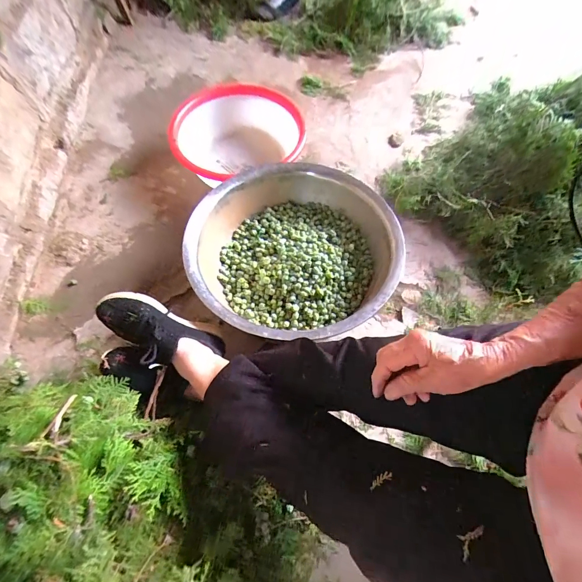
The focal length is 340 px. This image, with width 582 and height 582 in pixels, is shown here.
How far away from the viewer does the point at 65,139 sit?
1.000 metres

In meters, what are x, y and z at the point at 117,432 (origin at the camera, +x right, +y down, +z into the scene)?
(-0.260, 0.211, 0.503)

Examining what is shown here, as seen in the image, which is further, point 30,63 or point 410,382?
point 30,63

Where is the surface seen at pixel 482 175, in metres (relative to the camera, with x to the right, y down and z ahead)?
(0.490, -0.297, 0.862)

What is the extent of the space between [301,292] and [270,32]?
1.168 meters

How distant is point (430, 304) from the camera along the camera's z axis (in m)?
0.801

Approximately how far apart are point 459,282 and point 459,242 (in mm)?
106

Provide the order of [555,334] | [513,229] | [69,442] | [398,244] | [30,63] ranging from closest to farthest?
[555,334] → [69,442] → [398,244] → [513,229] → [30,63]

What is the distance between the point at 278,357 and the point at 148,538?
0.975 feet

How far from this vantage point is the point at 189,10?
130.4 centimetres

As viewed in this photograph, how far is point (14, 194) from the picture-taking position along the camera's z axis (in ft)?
2.650

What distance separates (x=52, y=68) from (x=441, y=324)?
1311mm

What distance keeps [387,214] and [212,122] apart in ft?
1.698

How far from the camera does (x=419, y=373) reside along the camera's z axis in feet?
1.146

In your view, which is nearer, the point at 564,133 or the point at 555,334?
the point at 555,334

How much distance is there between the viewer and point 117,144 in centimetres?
103.7

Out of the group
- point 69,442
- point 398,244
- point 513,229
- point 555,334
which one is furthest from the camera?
point 513,229

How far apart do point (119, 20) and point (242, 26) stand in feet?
1.611

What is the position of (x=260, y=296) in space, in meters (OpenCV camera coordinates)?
(-0.069, 0.012, 0.768)

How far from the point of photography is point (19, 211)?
0.820 metres

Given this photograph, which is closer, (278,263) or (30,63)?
(278,263)

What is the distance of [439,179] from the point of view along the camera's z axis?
2.876 ft

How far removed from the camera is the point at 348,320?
2.029ft
